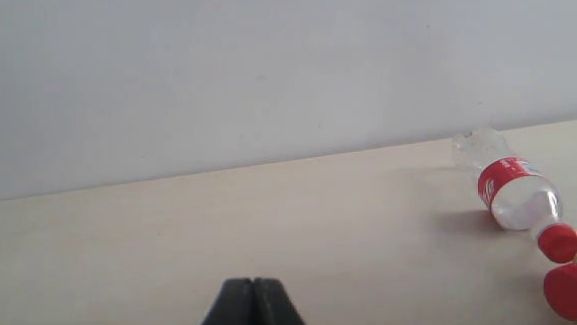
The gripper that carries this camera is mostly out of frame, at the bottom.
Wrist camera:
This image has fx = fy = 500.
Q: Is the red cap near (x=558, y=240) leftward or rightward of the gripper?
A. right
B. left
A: A. right
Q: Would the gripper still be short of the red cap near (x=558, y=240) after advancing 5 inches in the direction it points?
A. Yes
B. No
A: A. Yes
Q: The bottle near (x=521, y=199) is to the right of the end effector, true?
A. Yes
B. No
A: A. Yes
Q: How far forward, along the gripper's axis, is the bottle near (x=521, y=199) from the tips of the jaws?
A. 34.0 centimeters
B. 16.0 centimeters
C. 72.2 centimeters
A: A. 34.0 centimeters
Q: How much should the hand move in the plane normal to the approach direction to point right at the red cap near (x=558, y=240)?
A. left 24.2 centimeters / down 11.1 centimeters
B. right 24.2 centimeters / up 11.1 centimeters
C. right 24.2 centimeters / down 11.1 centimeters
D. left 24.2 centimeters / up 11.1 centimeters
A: C. right 24.2 centimeters / down 11.1 centimeters
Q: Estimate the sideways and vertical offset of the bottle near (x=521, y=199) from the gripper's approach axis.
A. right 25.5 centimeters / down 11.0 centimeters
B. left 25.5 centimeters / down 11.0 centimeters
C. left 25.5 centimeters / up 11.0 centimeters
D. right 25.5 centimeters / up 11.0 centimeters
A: A. right 25.5 centimeters / down 11.0 centimeters
